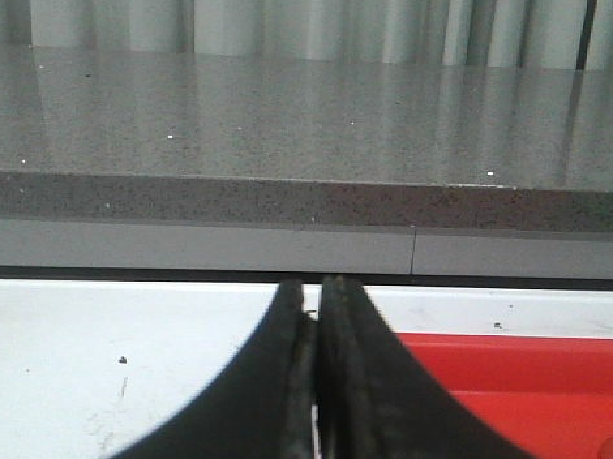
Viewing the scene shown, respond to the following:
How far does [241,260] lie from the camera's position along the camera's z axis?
556 mm

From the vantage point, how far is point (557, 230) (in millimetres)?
532

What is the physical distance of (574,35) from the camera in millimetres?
1009

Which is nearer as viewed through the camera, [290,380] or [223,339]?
[290,380]

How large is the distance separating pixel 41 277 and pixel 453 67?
713 millimetres

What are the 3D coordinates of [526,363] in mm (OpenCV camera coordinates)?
(142, 86, 420)

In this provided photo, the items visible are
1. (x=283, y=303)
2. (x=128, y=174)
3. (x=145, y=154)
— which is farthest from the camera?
(x=145, y=154)

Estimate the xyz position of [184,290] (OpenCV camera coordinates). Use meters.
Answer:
(-0.101, 0.050, 0.540)

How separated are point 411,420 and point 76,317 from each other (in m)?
0.47

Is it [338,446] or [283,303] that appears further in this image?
[283,303]

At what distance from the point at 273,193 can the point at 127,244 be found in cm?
13.4

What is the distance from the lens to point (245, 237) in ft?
1.79

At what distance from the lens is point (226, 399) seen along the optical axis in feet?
0.26

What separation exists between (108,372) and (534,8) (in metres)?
0.89

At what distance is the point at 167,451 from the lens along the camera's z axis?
6.7 cm

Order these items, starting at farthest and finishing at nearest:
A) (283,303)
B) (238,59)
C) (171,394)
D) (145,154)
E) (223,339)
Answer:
(238,59) > (145,154) > (223,339) > (171,394) > (283,303)

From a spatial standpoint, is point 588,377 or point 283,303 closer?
point 283,303

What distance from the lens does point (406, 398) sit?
3.13 inches

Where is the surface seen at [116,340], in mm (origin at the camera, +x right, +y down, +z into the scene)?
(-135, 79, 470)

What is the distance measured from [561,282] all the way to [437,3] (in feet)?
1.89

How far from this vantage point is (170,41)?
1.02 metres

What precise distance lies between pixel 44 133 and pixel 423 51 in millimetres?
628

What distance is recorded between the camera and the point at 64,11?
99.5cm
